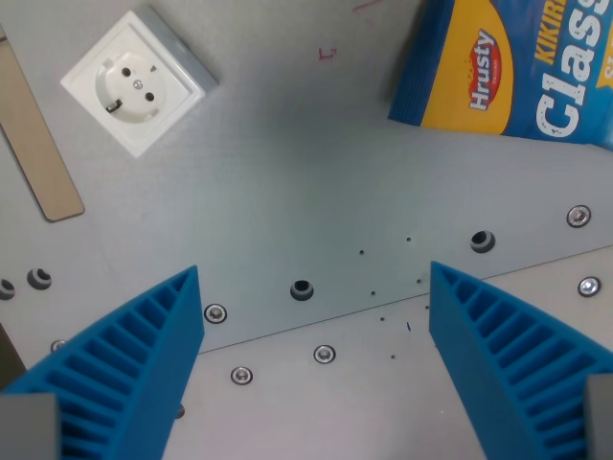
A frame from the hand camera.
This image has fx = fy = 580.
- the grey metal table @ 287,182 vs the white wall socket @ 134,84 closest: the white wall socket
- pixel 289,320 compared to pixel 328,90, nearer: pixel 328,90
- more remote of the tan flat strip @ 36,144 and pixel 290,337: pixel 290,337
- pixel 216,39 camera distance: 0.380 m
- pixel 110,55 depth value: 0.341 m
